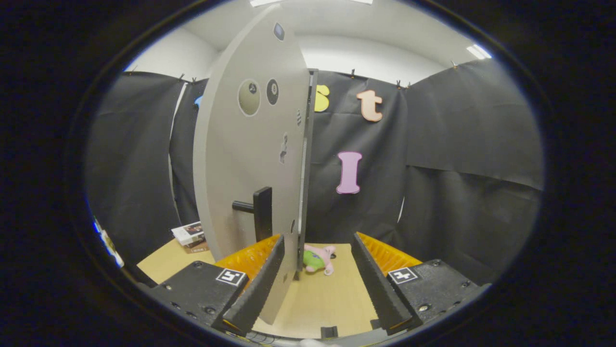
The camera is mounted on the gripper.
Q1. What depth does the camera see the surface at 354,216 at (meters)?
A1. I'd estimate 1.118 m.

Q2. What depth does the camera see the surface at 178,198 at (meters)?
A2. I'd estimate 1.014 m.

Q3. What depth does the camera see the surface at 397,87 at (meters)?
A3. I'd estimate 0.959 m.

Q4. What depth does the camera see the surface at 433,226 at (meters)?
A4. I'd estimate 0.782 m.

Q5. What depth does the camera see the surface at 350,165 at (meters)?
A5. I'd estimate 1.056 m.

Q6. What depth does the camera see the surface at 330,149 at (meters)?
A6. I'd estimate 1.041 m.

